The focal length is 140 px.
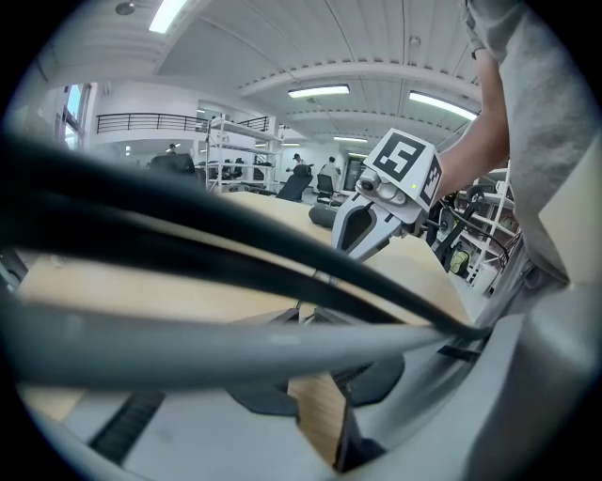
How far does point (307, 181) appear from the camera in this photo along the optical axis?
153.7 centimetres

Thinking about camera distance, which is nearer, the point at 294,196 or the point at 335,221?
the point at 335,221

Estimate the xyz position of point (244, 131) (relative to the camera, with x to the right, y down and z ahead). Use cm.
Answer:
(-139.3, -259.8, 275.5)

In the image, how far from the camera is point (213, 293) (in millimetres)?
163

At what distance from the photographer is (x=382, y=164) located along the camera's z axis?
5.94 inches

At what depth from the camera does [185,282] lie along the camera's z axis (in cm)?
16.6

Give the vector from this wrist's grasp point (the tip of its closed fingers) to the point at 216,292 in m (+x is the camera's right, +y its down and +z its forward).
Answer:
(-0.122, 0.017, 0.056)

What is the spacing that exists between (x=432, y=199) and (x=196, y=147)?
369.32 inches

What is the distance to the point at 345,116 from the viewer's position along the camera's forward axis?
323.4 cm

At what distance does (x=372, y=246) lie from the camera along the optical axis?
0.539 ft

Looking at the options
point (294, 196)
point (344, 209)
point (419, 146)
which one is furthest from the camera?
point (294, 196)

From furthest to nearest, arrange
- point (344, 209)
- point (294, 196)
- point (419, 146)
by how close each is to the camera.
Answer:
point (294, 196) → point (344, 209) → point (419, 146)

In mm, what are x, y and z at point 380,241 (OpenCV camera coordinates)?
(94, 3, 158)

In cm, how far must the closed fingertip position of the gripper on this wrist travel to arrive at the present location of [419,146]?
21.4

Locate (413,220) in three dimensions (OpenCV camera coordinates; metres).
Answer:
(0.130, -0.023, 0.141)

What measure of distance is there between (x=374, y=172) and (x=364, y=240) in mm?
88

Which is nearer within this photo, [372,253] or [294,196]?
[372,253]

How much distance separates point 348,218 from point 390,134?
129 mm

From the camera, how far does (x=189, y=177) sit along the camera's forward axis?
2.914 ft

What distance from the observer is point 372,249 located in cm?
16.5

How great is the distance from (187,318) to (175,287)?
6.1 cm

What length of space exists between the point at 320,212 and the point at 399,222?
259mm

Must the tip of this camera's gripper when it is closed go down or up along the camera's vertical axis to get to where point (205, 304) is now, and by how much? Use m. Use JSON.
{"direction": "down", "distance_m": 0.026}

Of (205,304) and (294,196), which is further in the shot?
(294,196)

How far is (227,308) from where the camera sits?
148 mm

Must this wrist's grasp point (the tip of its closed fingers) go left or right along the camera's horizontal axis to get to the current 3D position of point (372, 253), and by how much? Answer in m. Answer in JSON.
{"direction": "right", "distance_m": 0.083}

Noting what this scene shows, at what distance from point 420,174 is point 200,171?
1.36 m
